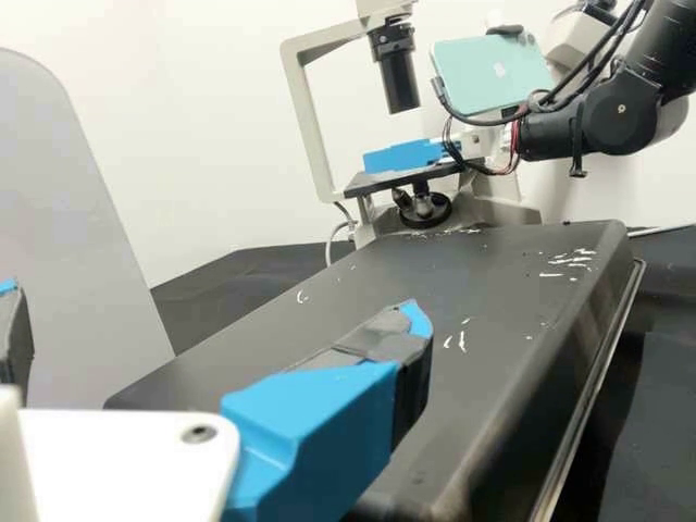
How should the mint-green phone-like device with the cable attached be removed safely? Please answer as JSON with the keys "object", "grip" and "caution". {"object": "mint-green phone-like device", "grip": "hold it gently by its edges", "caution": "make sure the robot arm is stopped, and free the cable before lifting the device away"}
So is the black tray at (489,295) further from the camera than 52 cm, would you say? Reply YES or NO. NO
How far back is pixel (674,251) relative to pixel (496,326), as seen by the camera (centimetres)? 27.2 cm
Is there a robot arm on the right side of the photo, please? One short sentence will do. Yes, there is a black robot arm on the right side.
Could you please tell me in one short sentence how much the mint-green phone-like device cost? I'm afraid the photo can't tell me what that device cost.
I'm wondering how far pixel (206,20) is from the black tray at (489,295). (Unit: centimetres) 95.5 cm
